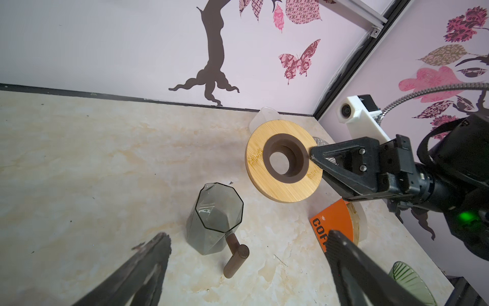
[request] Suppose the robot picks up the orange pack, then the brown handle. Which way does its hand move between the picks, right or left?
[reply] left
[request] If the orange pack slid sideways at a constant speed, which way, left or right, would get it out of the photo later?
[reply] left
